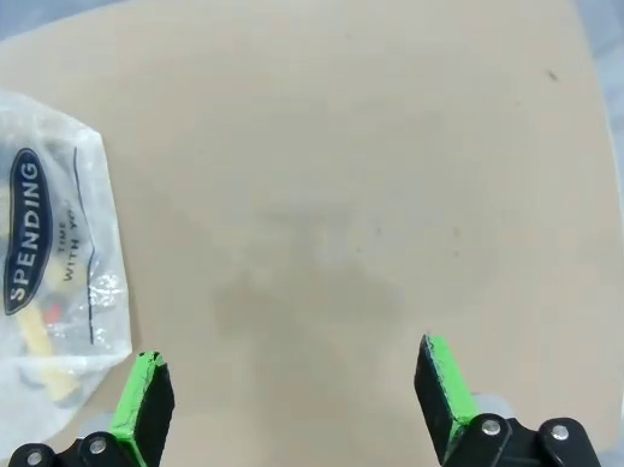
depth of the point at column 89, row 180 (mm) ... 409
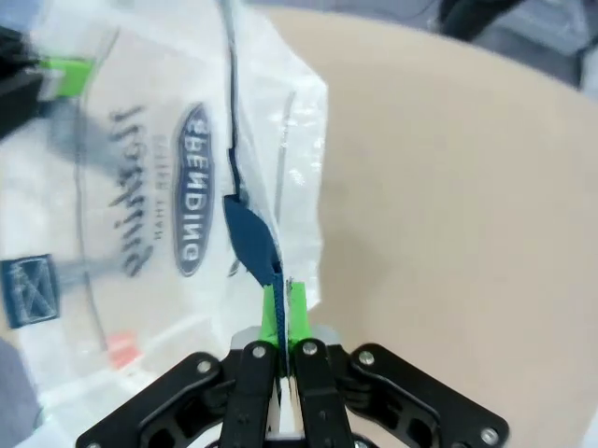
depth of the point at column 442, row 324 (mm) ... 388
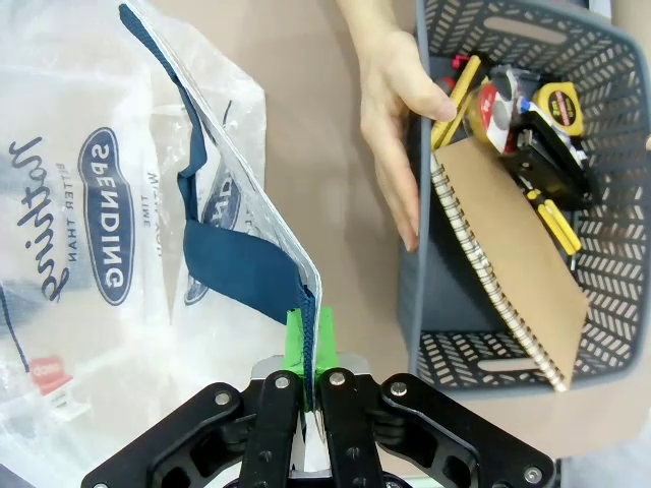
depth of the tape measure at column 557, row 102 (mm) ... 306
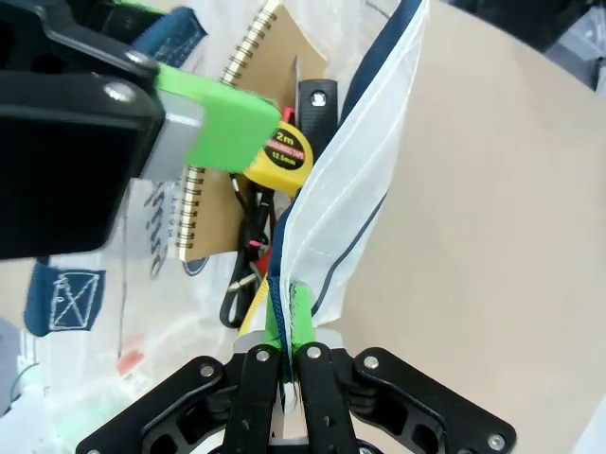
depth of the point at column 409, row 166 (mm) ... 370
